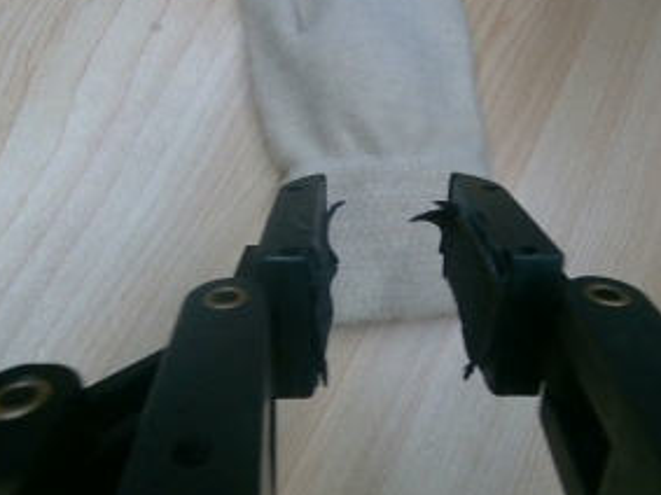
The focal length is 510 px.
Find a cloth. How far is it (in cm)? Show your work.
Pixel: (356, 29)
Edges: (267, 141), (477, 111)
Size in pixels = √((477 − 267)² + (141 − 111)²) = 212 px
Real size ≈ 7.9 cm
Distance = focal length × real size ÷ size in pixels = 510 × 7.9 ÷ 212 = 19.0 cm
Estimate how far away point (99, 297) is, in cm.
16.2
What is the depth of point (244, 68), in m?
0.195
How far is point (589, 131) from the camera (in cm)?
21.5
